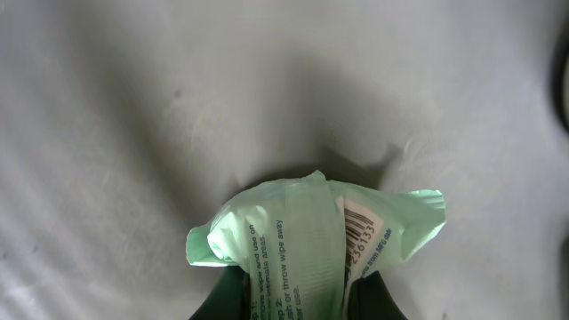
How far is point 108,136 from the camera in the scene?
89 millimetres

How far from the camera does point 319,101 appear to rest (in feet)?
0.28

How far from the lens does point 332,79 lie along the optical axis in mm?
84

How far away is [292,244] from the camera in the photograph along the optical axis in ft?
0.24

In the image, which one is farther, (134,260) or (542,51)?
(134,260)

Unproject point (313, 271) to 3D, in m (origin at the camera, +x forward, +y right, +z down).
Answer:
(0.072, 0.007, 0.028)

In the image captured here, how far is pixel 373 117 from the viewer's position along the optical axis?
87 mm

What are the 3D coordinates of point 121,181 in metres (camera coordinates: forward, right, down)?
(0.094, -0.054, 0.007)

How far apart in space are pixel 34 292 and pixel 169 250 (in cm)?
5.6

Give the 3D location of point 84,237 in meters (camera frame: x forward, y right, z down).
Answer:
(0.100, -0.070, 0.027)

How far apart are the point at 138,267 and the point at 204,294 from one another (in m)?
0.03

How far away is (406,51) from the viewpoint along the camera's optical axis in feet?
0.27

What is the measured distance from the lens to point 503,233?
96 mm

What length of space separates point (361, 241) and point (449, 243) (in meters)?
0.04

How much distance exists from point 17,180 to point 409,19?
5.16 inches

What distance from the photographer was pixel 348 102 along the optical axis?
86mm

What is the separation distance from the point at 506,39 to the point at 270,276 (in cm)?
9.1

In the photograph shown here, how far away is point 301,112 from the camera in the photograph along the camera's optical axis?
0.09m

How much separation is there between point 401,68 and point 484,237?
2.51 inches
